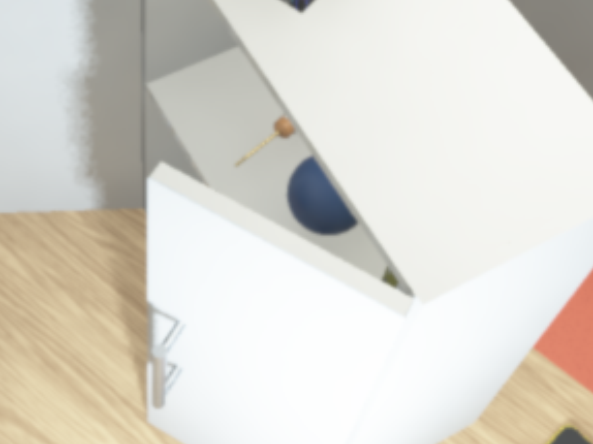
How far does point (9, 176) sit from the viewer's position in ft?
3.590

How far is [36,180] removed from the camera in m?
1.106

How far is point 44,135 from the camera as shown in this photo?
3.398 feet

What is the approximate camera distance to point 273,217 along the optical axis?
0.926m

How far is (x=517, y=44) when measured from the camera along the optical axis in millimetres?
753

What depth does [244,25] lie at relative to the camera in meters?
0.735

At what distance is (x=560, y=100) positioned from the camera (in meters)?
0.735

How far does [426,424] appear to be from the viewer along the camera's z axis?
980 millimetres
